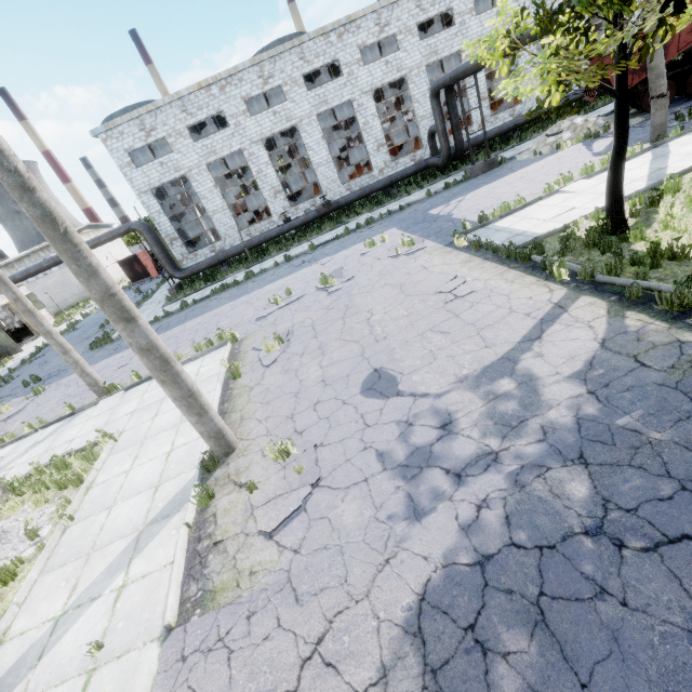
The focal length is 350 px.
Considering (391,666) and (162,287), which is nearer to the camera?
(391,666)

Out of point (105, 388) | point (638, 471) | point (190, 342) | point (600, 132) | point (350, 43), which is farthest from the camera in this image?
point (350, 43)

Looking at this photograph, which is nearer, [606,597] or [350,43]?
[606,597]

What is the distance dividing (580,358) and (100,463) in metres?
10.5

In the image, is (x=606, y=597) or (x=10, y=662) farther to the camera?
(x=10, y=662)

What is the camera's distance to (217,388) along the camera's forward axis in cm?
932

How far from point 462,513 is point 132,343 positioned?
5.53 meters

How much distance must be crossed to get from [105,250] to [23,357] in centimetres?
3128

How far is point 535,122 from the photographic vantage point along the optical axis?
26.1 meters

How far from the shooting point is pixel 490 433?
5.04 metres

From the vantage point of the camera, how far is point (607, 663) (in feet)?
9.15

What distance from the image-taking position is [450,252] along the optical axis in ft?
38.1

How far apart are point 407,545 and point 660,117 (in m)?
17.5

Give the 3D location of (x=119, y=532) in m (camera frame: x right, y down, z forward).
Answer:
(-4.10, 3.38, 6.26)

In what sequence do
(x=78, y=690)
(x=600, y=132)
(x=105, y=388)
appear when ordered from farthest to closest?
1. (x=600, y=132)
2. (x=105, y=388)
3. (x=78, y=690)

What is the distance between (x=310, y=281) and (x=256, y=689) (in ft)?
42.8

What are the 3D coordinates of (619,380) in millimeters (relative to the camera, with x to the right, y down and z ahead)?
(3918, 489, 4965)

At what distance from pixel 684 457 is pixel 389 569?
3.50 meters

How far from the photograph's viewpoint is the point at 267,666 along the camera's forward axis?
366 centimetres

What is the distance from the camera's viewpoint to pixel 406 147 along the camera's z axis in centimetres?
3073

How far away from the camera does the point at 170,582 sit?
4.98m

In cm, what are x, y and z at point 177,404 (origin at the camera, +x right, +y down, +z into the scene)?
(-306, 107, 630)

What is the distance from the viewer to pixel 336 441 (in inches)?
240
